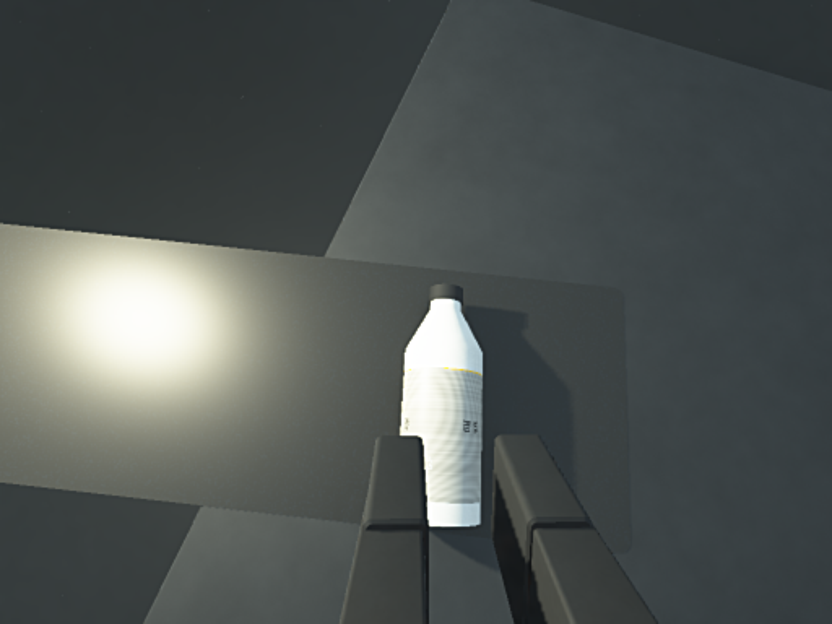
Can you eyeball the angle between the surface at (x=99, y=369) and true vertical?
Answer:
Approximately 90°.
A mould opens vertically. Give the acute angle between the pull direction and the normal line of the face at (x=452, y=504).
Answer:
Approximately 15°.
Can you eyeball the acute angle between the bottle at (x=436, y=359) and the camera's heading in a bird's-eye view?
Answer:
Approximately 1°.
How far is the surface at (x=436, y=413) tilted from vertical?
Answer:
Approximately 79°.
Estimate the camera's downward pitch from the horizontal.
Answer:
Approximately 73°.
